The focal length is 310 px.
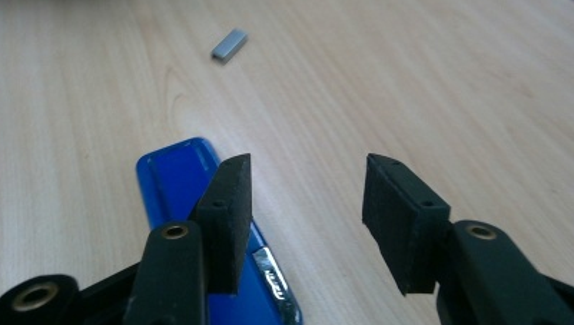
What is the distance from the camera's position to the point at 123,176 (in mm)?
194

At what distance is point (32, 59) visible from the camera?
0.232 metres

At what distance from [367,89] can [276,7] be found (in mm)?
124

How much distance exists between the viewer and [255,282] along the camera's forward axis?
157mm

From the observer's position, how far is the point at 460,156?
0.768 ft

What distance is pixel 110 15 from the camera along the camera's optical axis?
26.6 cm

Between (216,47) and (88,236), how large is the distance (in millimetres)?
165

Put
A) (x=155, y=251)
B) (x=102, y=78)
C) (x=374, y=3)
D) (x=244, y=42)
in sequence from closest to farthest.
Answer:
(x=155, y=251) < (x=102, y=78) < (x=244, y=42) < (x=374, y=3)

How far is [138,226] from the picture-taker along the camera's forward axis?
180 millimetres

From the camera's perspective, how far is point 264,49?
0.879 ft

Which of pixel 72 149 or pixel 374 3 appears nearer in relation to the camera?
pixel 72 149

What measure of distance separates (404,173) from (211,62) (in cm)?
20.9

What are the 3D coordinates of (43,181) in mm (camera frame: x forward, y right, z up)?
(187, -149, -11)

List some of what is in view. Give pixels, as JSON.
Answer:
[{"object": "stapler", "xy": [188, 202]}]

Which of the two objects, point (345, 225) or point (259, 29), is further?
point (259, 29)

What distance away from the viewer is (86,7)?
268 millimetres

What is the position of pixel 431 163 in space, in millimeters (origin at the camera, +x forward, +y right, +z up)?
(228, 105, -1)

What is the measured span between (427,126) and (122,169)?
22.3 cm
